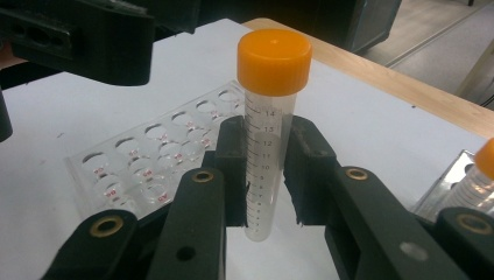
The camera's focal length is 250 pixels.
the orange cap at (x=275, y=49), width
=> 1.7 centimeters
